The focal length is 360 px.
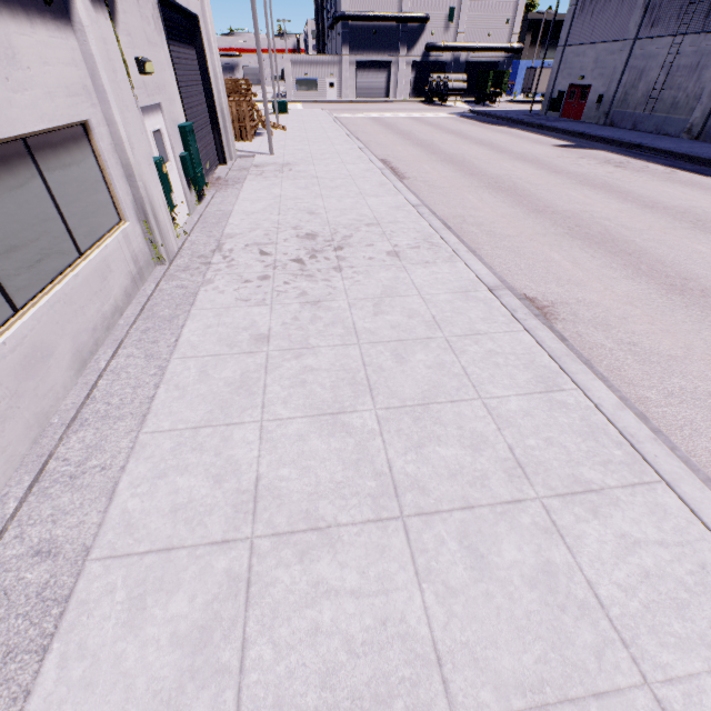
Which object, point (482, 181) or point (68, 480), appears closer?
point (68, 480)

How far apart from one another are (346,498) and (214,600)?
1210mm

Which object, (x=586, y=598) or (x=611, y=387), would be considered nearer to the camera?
(x=586, y=598)

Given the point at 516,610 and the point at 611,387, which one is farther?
the point at 611,387

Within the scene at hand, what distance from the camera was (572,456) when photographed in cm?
353

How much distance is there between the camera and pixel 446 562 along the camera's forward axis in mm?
2750

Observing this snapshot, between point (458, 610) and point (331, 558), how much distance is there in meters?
0.97

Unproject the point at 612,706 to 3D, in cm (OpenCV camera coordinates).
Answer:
(154, 210, 213)

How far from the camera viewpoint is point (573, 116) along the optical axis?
99.5ft

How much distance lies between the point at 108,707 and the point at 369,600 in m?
1.66

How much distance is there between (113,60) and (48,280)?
4.00 m

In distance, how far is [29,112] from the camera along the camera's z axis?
4.02 metres

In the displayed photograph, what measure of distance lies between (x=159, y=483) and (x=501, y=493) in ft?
10.2

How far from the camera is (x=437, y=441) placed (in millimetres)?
3656

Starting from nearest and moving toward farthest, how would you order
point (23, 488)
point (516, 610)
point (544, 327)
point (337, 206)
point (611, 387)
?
point (516, 610)
point (23, 488)
point (611, 387)
point (544, 327)
point (337, 206)

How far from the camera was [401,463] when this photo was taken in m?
3.45

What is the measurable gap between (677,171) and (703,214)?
700 centimetres

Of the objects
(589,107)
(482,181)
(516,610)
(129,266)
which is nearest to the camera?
(516,610)

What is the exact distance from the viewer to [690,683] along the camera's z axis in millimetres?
2211

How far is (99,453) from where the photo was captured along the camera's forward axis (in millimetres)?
3688

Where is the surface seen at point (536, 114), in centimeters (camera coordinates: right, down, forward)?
(1701, -2266, 3350)

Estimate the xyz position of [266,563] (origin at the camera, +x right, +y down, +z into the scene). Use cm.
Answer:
(-69, 160, 274)

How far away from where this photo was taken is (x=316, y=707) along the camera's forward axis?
6.95ft
